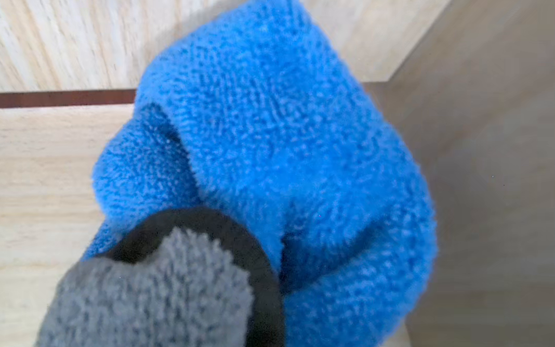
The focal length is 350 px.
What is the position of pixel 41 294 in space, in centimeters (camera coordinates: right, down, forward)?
(-8.3, 4.0, 10.8)

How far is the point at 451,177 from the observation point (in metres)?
0.11

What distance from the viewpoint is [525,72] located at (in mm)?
88

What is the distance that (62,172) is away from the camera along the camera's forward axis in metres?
0.12

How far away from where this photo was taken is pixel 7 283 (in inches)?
4.21

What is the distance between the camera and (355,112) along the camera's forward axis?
0.261 ft

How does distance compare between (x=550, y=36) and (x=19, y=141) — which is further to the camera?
(x=19, y=141)

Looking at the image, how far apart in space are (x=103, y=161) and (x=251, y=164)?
34 millimetres

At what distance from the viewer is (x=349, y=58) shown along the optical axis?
0.380ft

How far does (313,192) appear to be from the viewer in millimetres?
77

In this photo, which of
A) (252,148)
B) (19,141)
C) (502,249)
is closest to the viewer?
(252,148)

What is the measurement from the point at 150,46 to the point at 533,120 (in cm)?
9.3

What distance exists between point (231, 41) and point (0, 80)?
0.08m

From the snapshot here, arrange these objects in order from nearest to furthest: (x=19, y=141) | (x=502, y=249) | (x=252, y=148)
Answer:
(x=252, y=148)
(x=502, y=249)
(x=19, y=141)

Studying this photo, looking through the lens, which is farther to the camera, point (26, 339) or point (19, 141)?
point (19, 141)

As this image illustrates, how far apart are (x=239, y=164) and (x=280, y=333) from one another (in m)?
0.03

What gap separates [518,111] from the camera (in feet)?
0.30

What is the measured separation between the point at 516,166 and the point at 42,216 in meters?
0.14

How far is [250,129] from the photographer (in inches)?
2.97

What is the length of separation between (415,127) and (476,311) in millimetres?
50

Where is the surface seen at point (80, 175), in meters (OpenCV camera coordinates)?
(-0.077, 0.001, 0.125)

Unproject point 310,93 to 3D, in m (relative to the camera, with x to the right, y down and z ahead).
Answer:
(0.006, -0.016, 0.079)
